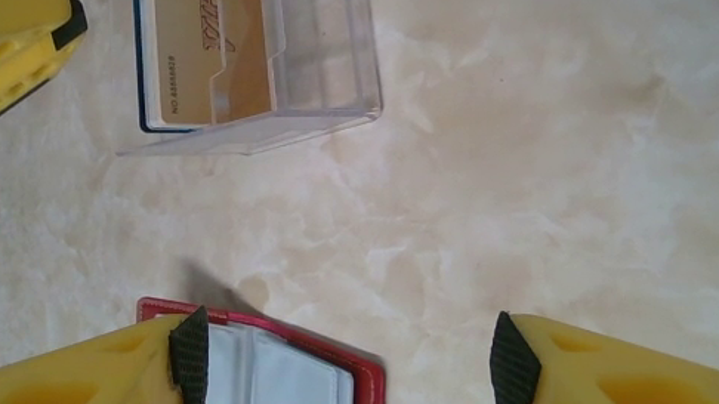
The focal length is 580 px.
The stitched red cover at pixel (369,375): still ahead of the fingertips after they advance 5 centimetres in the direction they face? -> yes
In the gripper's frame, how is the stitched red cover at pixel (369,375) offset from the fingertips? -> 1.0 centimetres to the right, 12.9 centimetres down, 10.5 centimetres forward
